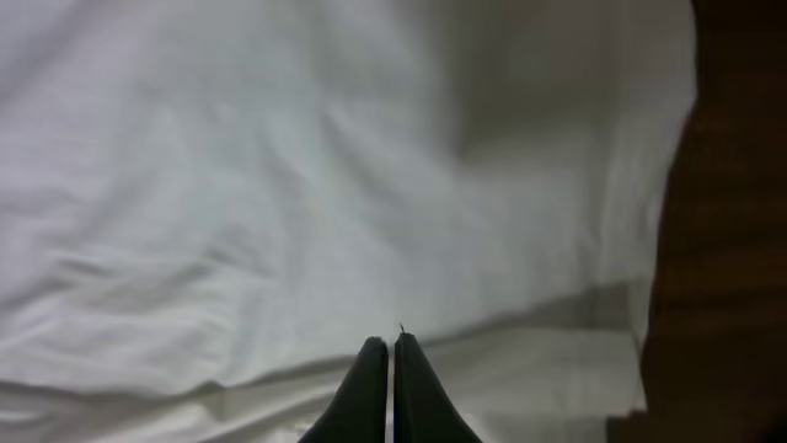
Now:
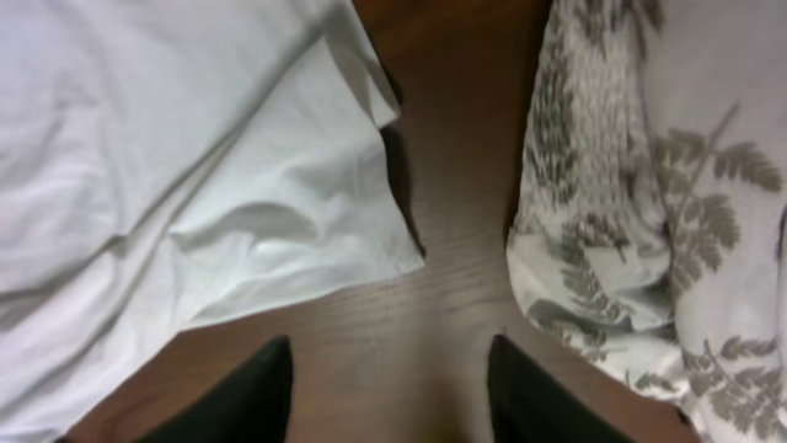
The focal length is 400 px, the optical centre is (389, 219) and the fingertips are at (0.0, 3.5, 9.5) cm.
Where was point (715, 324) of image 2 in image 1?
out of view
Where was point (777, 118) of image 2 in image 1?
out of view
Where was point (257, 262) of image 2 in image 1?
out of view
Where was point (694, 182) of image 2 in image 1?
out of view
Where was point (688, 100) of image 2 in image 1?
out of view
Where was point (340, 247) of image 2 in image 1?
out of view
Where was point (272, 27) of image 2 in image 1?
[541, 273]
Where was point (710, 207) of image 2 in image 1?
out of view
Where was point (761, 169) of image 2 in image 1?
out of view
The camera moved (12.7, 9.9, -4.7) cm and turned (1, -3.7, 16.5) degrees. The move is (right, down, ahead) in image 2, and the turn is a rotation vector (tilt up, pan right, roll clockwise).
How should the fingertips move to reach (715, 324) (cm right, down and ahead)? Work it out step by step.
In image 1: out of view, so can't triangulate
Depth ≈ 17.7 cm
Right of the camera ≈ 14.6 cm
Down from the camera ≈ 4.7 cm
From the fingertips = (right, down, depth) - fingertips = (14.6, 4.7, 17.7) - (0.0, 3.5, 9.5) = (14.6, 1.2, 8.2) cm
Between the fingers? no
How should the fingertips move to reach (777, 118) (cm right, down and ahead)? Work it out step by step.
In image 1: out of view, so can't triangulate
Depth ≈ 13.1 cm
Right of the camera = (x - centre x) · depth / focal length = (777 - 389) · 13.1 / 400 = 12.7 cm
Down from the camera = (y - centre y) · depth / focal length = (118 - 219) · 13.1 / 400 = -3.3 cm
From the fingertips = (right, down, depth) - fingertips = (12.7, -3.3, 13.1) - (0.0, 3.5, 9.5) = (12.7, -6.8, 3.6) cm
Between the fingers? no
